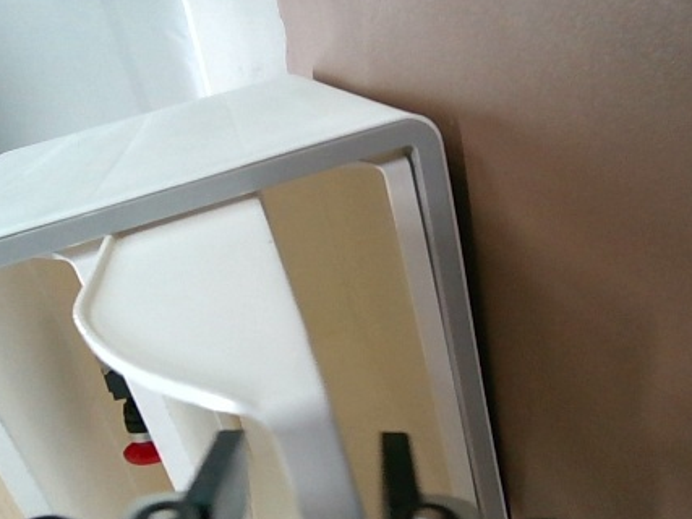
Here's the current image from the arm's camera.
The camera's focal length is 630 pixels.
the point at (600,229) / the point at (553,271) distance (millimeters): 38
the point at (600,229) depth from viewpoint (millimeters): 179
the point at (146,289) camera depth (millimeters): 183
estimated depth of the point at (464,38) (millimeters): 234
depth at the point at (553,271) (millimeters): 214
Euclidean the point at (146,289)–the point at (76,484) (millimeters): 188
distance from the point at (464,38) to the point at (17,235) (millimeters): 184
